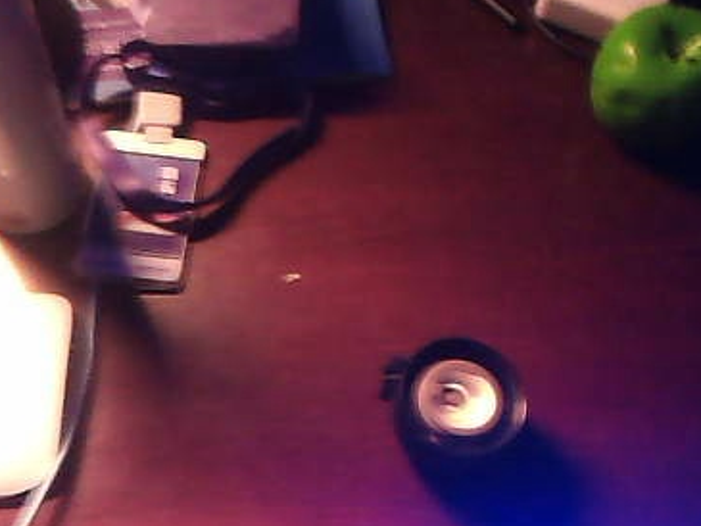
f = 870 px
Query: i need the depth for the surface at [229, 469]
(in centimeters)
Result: 43.1 cm.
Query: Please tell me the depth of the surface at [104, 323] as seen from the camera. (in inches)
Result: 18.7 in.
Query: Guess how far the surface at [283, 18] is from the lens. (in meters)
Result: 0.546 m.
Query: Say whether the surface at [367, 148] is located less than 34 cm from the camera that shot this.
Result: No.
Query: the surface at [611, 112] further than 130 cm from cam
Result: No.
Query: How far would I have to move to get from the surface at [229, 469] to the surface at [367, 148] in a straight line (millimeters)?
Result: 223 mm.
